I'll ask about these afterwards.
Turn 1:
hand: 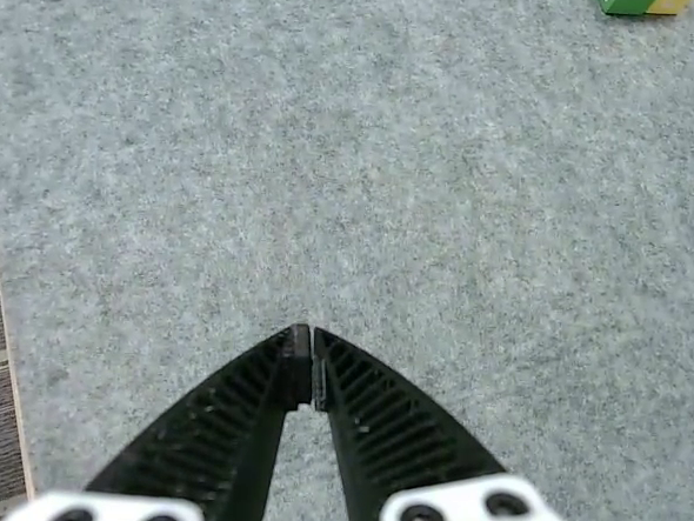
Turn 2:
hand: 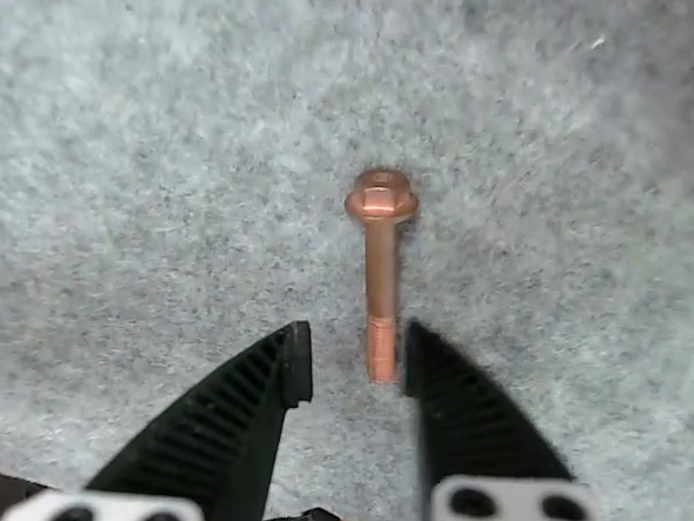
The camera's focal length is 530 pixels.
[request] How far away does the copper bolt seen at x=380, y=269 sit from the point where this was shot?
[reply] 6 inches
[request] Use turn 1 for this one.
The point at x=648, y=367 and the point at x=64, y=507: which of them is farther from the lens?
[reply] the point at x=648, y=367
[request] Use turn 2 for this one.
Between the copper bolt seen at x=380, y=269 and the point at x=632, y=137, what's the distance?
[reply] 3 inches
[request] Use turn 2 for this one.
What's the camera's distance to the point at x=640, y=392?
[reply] 8 inches
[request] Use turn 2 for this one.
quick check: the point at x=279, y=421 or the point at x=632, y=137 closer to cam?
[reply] the point at x=279, y=421
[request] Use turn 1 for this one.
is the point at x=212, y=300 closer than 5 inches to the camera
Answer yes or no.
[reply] no
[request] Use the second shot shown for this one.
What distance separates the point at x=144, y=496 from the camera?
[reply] 3 inches
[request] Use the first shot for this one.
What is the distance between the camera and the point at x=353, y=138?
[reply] 12 inches
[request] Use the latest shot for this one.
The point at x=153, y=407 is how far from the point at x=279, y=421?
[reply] 4 inches
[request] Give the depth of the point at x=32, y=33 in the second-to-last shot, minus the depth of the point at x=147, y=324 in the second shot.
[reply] 5 inches
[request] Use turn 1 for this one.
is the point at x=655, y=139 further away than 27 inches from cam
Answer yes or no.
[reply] no
